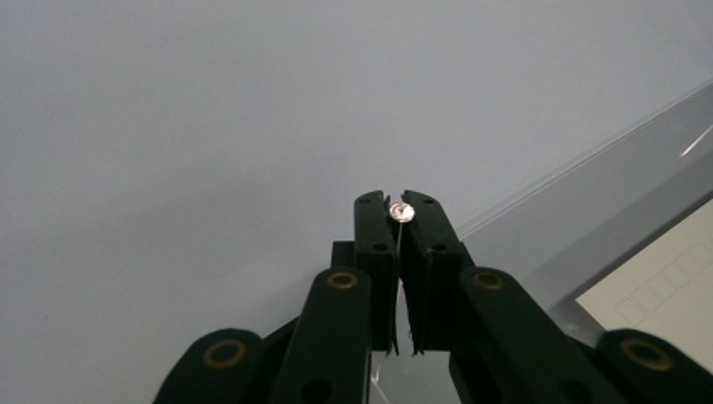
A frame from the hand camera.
Prompt: Distance from camera: which is greater, the spot at (51, 167) or the thin metal pin at pixel (402, 211)?
Response: The spot at (51, 167).

Prompt: How far does the camera sit from the spot at (665, 305)?
Response: 174 mm.

